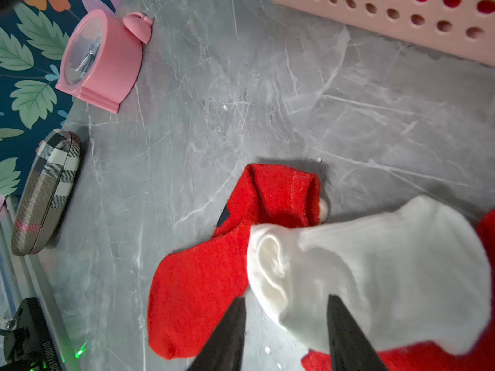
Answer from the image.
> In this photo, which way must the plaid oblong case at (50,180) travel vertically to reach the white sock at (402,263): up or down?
Down
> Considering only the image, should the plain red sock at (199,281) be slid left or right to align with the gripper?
Right
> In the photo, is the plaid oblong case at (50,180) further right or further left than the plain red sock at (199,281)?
Left
